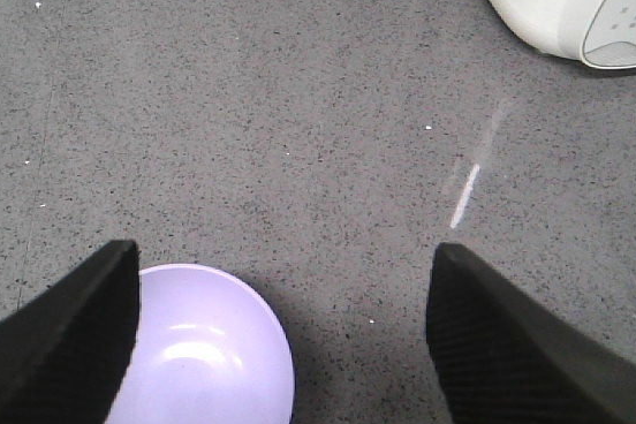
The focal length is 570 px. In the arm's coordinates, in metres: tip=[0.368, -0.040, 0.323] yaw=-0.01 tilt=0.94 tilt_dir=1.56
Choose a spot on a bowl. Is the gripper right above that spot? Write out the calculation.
Bowl: at (211, 372)
Going straight down, the gripper lands at: (275, 418)
Offset right in the image ≈ -0.039 m
Offset up in the image ≈ 0.030 m
Image right, in the arm's axes = (cos(yaw), sin(yaw)) = (cos(-0.01), sin(-0.01)) = (1.000, -0.010)
Image up, in the arm's axes = (-sin(yaw), cos(yaw)) = (0.010, 1.000)
Move = offset right · image right + offset up · image up = -0.039 · (1.000, -0.010) + 0.030 · (0.010, 1.000) = (-0.039, 0.030) m
Goal = tip + move = (0.368, -0.040) + (-0.039, 0.030) = (0.329, -0.010) m
Distance to move = √((-0.039)² + 0.030²) = 0.049 m
Lined up (within 0.02 m)? 0.049 ≥ 0.02, so no
